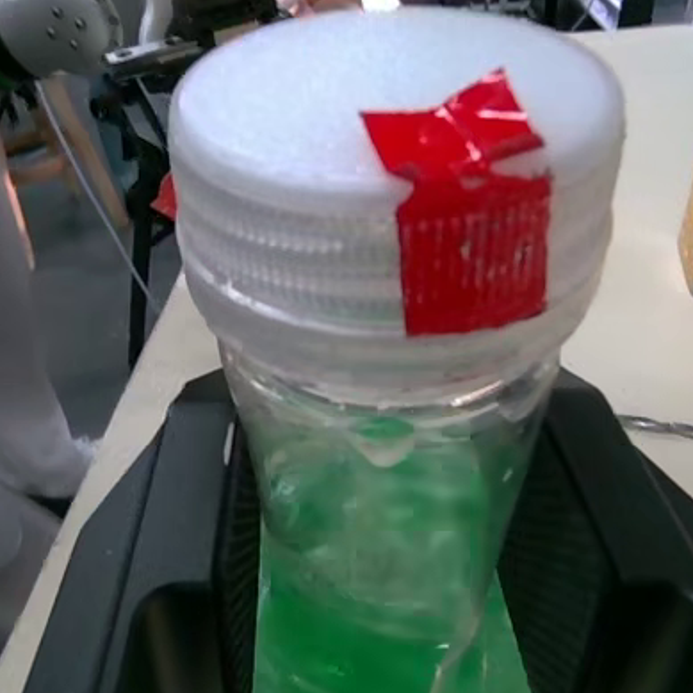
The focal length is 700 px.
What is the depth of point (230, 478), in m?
0.064
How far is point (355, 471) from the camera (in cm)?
6.6
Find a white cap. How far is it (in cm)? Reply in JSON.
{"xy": [289, 202], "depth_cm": 5.4}
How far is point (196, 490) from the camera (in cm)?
6.3
